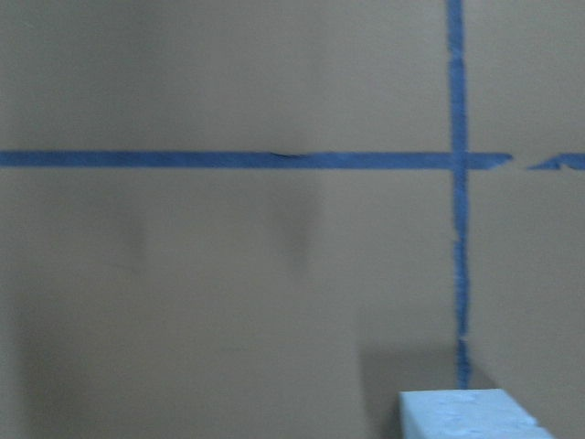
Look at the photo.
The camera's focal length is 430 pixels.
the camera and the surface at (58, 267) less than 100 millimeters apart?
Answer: No.
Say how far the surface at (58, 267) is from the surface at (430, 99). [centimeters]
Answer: 24.7 centimeters.
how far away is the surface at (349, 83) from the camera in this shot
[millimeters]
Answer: 253 millimeters.
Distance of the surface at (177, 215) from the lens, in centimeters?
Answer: 25.9 centimeters.
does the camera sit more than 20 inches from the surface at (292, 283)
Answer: No.
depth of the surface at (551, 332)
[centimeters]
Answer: 25.8 centimeters.
